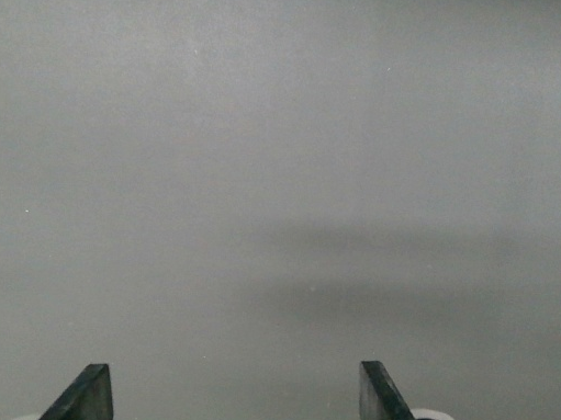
**depth of point (83, 268)
No need to be exact.**
About 56 cm

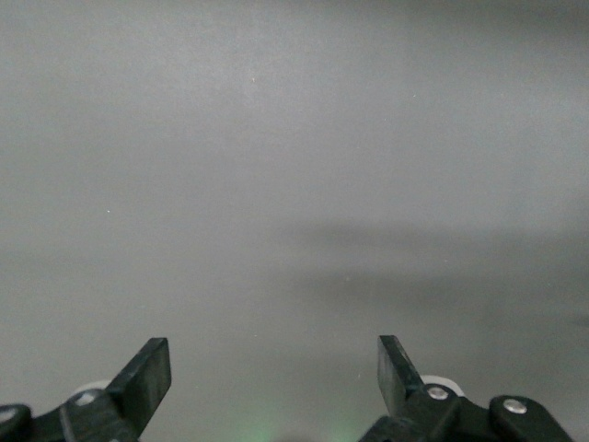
**depth of point (405, 49)
No need to be exact.**
About 49 cm

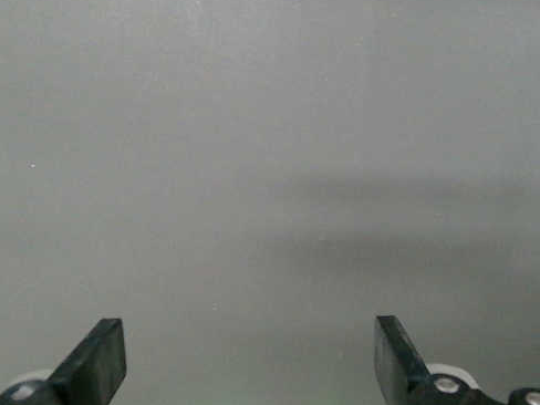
**depth of point (485, 235)
No need to be exact.**
About 56 cm

